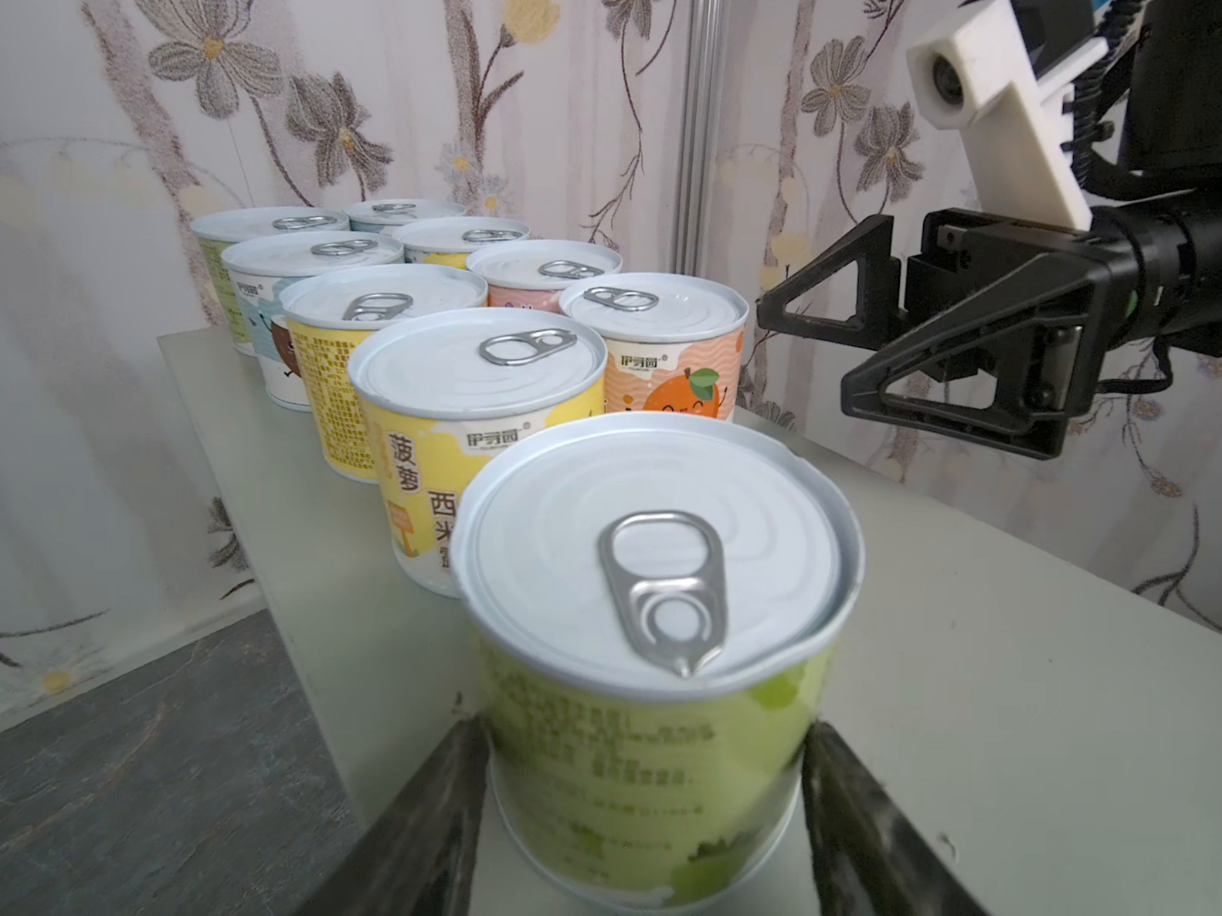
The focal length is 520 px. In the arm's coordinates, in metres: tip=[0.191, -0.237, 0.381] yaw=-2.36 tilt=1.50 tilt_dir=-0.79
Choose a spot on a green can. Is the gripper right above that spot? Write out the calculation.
Green can: pixel (660, 547)
Spot straight below the gripper: (639, 745)
Gap right in the image: about 0.001 m
Gap up in the image: about 0.011 m
Image right, in the arm's axes = (cos(yaw), sin(yaw)) = (cos(-2.36), sin(-2.36)) = (-0.710, -0.704)
Image up, in the arm's axes = (-sin(yaw), cos(yaw)) = (0.704, -0.710)
Move = gap right * image right + gap up * image up = 0.001 * (-0.710, -0.704) + 0.011 * (0.704, -0.710) = (0.007, -0.009) m
Target = tip + move = (0.191, -0.237) + (0.007, -0.009) = (0.198, -0.246) m
Length of the move = sqrt(0.007^2 + (-0.009)^2) = 0.011 m
Lined up (within 0.02 m)? 0.011 < 0.02, so yes
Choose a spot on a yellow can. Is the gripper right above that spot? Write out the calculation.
Yellow can: pixel (464, 380)
Spot straight below the gripper: (639, 745)
Gap right in the image: about -0.052 m
Gap up in the image: about 0.080 m
Image right, in the arm's axes = (cos(yaw), sin(yaw)) = (cos(-2.36), sin(-2.36)) = (-0.710, -0.704)
Image up, in the arm's axes = (-sin(yaw), cos(yaw)) = (0.704, -0.710)
Move = gap right * image right + gap up * image up = -0.052 * (-0.710, -0.704) + 0.080 * (0.704, -0.710) = (0.093, -0.020) m
Target = tip + move = (0.191, -0.237) + (0.093, -0.020) = (0.284, -0.257) m
Length of the move = sqrt(0.093^2 + (-0.020)^2) = 0.095 m
Lined up (within 0.02 m)? 0.095 >= 0.02, so no
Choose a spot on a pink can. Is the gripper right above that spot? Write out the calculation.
Pink can: pixel (526, 270)
Spot straight below the gripper: (639, 745)
Gap right in the image: about -0.054 m
Gap up in the image: about 0.191 m
Image right, in the arm's axes = (cos(yaw), sin(yaw)) = (cos(-2.36), sin(-2.36)) = (-0.710, -0.704)
Image up, in the arm's axes = (-sin(yaw), cos(yaw)) = (0.704, -0.710)
Move = gap right * image right + gap up * image up = -0.054 * (-0.710, -0.704) + 0.191 * (0.704, -0.710) = (0.173, -0.098) m
Target = tip + move = (0.191, -0.237) + (0.173, -0.098) = (0.364, -0.335) m
Length of the move = sqrt(0.173^2 + (-0.098)^2) = 0.199 m
Lined up (within 0.02 m)? 0.199 >= 0.02, so no
